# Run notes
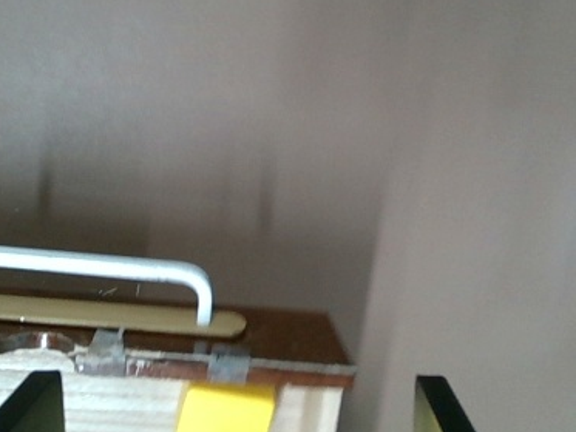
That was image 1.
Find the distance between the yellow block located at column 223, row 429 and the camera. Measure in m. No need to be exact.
About 0.34 metres.
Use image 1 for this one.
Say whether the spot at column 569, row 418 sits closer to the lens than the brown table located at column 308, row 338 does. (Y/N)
N.
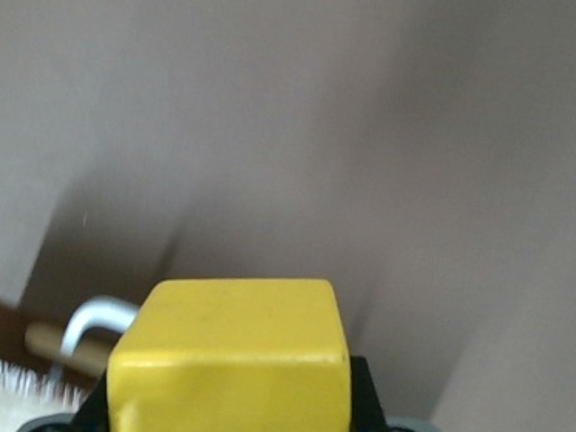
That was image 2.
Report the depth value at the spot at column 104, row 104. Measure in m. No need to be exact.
About 0.45 metres.
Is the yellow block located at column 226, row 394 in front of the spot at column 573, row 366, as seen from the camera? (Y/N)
Y.
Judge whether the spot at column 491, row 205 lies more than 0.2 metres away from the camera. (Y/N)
Y.
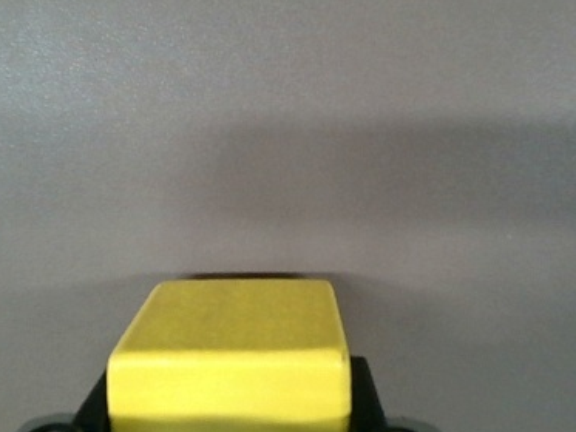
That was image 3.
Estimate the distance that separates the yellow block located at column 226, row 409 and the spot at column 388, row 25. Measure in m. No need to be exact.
About 0.11 metres.
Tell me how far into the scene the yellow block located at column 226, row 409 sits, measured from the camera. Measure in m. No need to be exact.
About 0.12 metres.
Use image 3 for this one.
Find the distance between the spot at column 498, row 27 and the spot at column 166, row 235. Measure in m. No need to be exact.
About 0.11 metres.
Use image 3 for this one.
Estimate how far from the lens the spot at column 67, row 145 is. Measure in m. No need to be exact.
About 0.17 metres.
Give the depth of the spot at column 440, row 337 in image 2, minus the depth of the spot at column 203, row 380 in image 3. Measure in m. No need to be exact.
0.40 metres.
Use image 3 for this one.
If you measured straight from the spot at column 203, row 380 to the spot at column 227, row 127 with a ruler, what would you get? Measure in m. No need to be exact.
About 0.08 metres.
